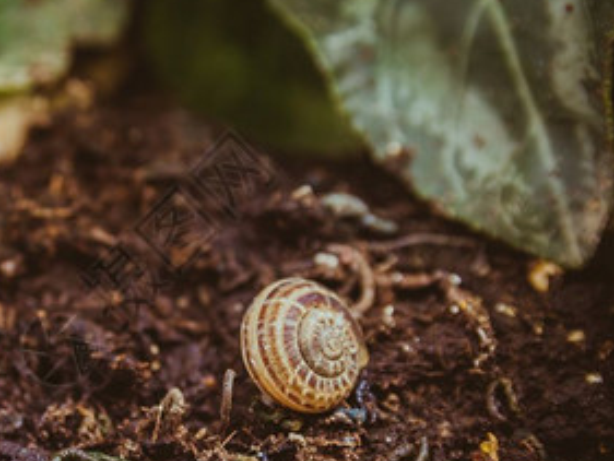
> Between the ivy leaf at (5, 40) and the brown striped shell at (302, 346), what's closest to the camera?
the brown striped shell
> What's the minimum gripper opening that fits around the brown striped shell at (302, 346)? Give it in m.
0.018 metres
> What is the distance between the ivy leaf at (5, 40) and the brown striped shell at (302, 346), measured point to point? Give it in m.
0.091 metres
